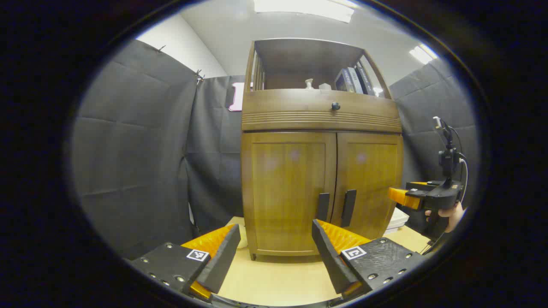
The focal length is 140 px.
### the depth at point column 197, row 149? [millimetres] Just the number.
958

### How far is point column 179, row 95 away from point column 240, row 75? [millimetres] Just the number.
601

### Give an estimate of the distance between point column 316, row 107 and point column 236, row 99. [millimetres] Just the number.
863

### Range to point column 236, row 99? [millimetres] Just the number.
1010

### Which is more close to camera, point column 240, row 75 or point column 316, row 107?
point column 316, row 107

